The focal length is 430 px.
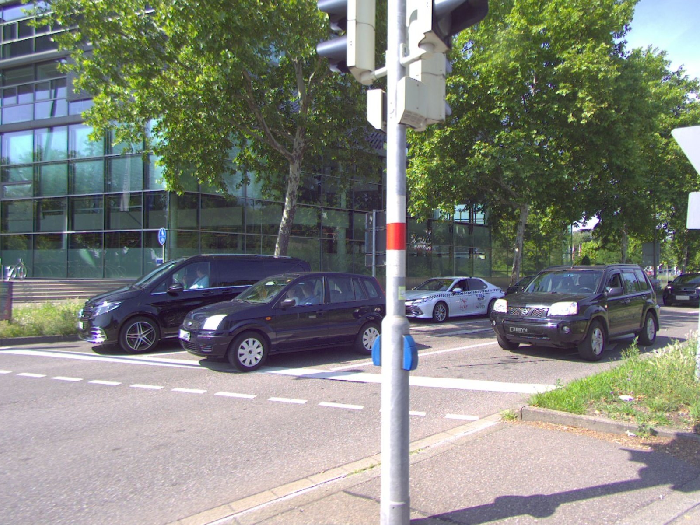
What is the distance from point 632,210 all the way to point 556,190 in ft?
35.8

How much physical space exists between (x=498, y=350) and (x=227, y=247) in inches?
1993

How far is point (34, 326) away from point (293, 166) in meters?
8.89

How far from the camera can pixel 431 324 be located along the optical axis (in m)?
11.8

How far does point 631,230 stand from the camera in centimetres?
3753

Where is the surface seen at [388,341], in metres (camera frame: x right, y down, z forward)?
(0.77, 1.56, 8.83)

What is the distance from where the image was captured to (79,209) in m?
43.3

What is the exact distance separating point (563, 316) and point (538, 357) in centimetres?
77

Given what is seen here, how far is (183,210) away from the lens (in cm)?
2772

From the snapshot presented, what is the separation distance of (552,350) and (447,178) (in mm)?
15218

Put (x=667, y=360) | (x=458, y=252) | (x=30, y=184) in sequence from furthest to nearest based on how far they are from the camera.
(x=458, y=252)
(x=30, y=184)
(x=667, y=360)

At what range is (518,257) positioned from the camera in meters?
24.8

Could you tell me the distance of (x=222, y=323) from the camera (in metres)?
6.26

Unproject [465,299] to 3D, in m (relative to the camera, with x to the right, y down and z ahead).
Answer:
(3.90, 1.20, 14.69)

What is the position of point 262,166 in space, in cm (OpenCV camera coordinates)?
(-385, -403, 1877)

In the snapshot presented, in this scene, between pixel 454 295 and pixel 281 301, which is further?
pixel 454 295

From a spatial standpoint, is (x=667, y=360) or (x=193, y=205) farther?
(x=193, y=205)

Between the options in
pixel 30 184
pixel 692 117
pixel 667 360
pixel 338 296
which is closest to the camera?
pixel 692 117

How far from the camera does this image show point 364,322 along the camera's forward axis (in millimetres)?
8119

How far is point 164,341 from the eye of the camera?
8933 mm

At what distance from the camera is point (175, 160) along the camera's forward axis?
14.5 meters

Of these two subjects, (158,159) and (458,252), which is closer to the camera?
(158,159)

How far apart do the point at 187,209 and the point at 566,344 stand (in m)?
24.9
